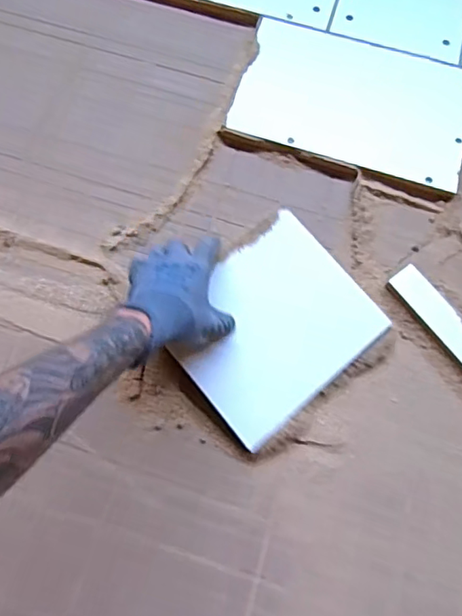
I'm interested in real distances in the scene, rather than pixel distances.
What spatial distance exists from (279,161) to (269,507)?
45.5cm

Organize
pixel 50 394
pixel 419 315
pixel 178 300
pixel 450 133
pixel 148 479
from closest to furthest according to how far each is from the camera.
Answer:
pixel 50 394, pixel 178 300, pixel 148 479, pixel 419 315, pixel 450 133

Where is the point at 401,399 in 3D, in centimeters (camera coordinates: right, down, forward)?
(20.2, 10.7, 66.0)

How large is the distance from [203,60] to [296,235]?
1.146 ft

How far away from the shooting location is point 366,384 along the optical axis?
26.07 inches

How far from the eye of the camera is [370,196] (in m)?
0.752

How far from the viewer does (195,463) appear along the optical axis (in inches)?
24.53

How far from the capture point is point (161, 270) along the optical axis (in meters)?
0.580

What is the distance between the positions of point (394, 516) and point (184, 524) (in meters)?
0.229

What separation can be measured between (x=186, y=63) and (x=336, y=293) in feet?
1.453

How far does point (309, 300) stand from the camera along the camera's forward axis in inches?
26.39

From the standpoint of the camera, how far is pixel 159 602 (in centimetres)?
58.2

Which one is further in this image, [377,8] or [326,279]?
[377,8]

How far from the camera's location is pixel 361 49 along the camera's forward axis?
82.9 cm

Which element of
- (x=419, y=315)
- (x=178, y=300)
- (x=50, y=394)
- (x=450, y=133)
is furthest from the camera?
(x=450, y=133)

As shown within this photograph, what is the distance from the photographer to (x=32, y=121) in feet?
2.543

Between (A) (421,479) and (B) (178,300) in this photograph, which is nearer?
(B) (178,300)

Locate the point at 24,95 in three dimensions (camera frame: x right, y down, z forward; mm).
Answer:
(-315, -324, 785)

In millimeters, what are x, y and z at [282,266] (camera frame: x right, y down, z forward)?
(64, -52, 677)

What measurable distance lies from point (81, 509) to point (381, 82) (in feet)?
2.365

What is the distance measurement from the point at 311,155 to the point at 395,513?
468mm

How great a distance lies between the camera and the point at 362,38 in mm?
833

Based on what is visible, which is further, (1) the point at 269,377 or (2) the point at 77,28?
(2) the point at 77,28
